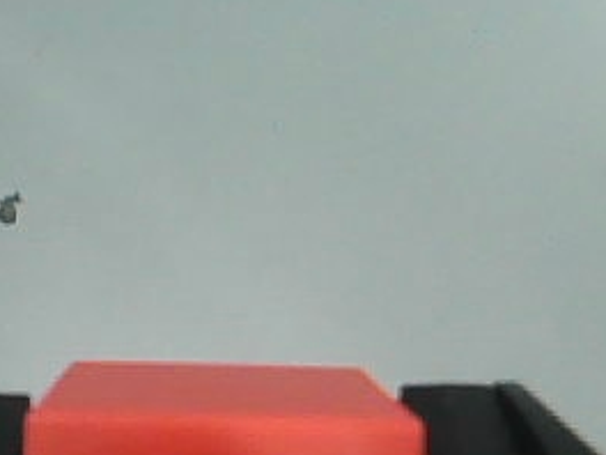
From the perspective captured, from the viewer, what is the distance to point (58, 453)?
0.091 meters

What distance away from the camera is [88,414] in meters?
0.091

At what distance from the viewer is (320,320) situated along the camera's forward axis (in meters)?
1.123

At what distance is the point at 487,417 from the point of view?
10.4cm

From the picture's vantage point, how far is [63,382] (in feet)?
0.334

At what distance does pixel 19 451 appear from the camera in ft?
0.319

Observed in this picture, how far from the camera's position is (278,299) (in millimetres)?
1123

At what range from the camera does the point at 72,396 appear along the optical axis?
9.6 cm

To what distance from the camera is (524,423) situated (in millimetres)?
101
